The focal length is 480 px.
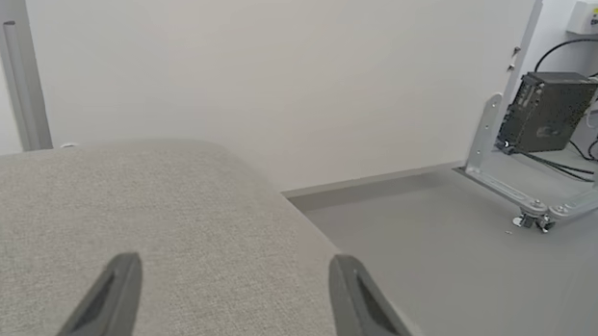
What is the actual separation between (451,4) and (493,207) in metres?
0.496

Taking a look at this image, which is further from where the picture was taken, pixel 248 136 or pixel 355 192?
pixel 355 192

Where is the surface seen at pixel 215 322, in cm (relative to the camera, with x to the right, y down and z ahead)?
(-4.9, 9.1, 27.1)

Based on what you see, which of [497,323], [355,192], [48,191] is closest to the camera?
[48,191]

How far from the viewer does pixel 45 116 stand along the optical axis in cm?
64.6

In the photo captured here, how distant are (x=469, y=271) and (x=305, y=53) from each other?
509 mm

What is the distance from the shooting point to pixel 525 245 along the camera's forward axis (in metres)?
1.025

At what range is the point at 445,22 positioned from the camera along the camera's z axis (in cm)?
90.1

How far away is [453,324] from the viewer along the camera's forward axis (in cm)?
80.7

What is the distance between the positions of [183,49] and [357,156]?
0.431m

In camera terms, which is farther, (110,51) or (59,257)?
(110,51)

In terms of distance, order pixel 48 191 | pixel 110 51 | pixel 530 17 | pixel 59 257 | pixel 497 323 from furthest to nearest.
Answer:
pixel 530 17 → pixel 497 323 → pixel 110 51 → pixel 48 191 → pixel 59 257

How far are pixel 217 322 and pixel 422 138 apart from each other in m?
0.830

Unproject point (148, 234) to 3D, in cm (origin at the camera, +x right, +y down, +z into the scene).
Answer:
(-11.0, 4.9, 33.5)

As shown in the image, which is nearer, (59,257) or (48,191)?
(59,257)

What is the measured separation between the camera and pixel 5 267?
27.5 centimetres

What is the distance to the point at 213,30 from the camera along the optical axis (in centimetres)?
71.0

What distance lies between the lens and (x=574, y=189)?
46.91 inches

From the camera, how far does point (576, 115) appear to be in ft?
4.481

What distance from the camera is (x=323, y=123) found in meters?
0.902

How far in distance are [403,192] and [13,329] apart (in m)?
1.045

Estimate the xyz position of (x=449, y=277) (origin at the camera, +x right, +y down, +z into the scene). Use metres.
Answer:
(0.274, 0.204, 0.918)

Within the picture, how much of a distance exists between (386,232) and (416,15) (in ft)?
1.436
